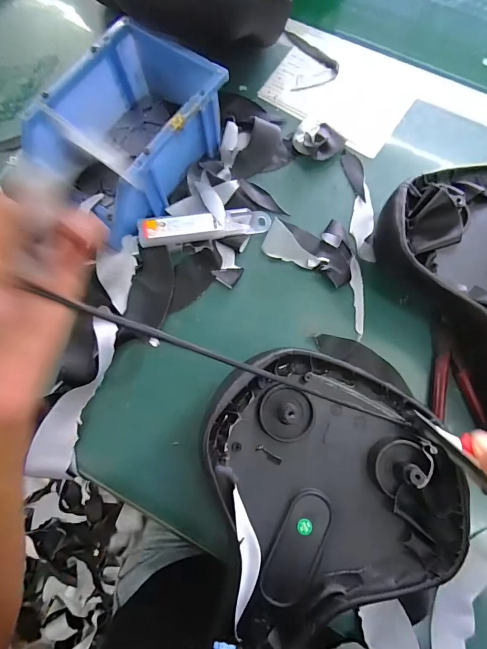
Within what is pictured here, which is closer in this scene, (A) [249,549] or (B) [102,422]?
(A) [249,549]

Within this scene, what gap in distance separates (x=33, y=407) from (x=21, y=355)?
37 millimetres

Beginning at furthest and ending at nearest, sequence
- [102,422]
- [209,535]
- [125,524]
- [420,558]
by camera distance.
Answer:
[125,524]
[102,422]
[209,535]
[420,558]

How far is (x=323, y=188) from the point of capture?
0.371 metres

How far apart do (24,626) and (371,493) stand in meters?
0.799

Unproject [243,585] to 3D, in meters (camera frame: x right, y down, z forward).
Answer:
(0.000, 0.170, 0.234)

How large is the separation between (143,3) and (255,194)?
0.611 ft

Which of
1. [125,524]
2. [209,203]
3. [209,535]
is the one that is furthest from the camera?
[125,524]

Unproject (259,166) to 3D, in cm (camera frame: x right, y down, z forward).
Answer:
(1.6, -16.4, 37.2)

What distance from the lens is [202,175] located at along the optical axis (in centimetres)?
35.5

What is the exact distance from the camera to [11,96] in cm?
41.4

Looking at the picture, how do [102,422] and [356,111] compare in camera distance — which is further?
[356,111]

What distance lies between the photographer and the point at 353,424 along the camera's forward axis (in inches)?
10.63

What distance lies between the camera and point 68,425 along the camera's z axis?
30.5cm

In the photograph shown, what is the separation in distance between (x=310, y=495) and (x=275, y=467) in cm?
3.1

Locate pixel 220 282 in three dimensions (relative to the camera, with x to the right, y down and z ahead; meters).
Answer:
(-0.022, -0.040, 0.343)

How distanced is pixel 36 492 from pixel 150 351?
459 millimetres

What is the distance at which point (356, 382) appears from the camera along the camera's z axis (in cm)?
27.8

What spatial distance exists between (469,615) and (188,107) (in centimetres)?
46.4

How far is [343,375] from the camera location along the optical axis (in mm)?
279

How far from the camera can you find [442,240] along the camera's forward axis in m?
0.277

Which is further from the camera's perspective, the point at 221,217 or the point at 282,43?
the point at 282,43

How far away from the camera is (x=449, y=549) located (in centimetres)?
22.9
